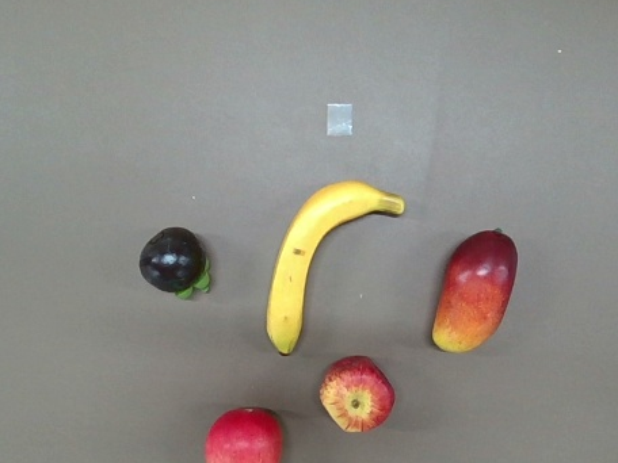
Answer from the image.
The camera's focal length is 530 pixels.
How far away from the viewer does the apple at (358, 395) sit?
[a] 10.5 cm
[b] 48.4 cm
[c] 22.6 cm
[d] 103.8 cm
b
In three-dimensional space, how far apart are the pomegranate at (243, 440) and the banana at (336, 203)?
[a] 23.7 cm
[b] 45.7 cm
a
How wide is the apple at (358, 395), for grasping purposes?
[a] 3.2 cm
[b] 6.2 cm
b
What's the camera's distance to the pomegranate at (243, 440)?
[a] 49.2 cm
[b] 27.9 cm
a
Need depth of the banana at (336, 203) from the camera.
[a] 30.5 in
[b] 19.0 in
b
